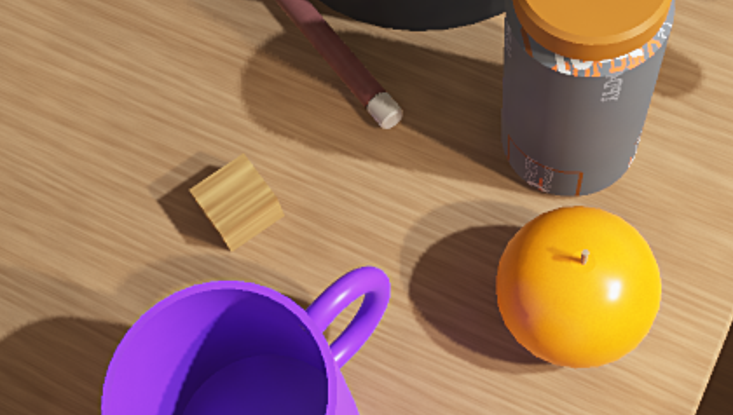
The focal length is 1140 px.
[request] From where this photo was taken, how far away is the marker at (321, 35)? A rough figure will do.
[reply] approximately 54 centimeters
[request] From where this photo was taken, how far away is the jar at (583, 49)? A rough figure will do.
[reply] approximately 39 centimeters
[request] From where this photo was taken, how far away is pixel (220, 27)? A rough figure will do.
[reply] approximately 56 centimeters
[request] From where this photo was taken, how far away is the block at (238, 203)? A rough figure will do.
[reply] approximately 50 centimeters
